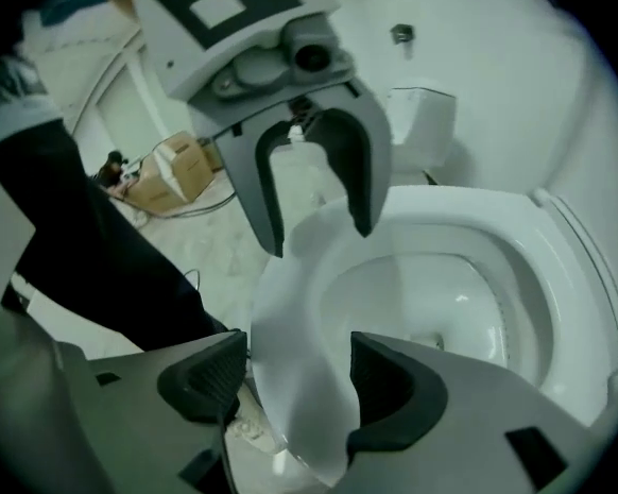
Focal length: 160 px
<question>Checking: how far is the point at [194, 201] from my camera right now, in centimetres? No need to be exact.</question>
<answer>Roughly 128 centimetres.</answer>
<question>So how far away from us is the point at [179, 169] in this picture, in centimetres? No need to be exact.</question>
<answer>Roughly 109 centimetres.</answer>
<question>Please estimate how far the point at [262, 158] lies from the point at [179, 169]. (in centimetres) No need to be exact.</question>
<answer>Roughly 158 centimetres.</answer>
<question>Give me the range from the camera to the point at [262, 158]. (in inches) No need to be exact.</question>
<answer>Roughly 4 inches.</answer>
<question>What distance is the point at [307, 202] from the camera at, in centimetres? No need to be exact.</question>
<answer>Roughly 96 centimetres.</answer>
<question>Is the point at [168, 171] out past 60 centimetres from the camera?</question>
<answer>Yes.</answer>
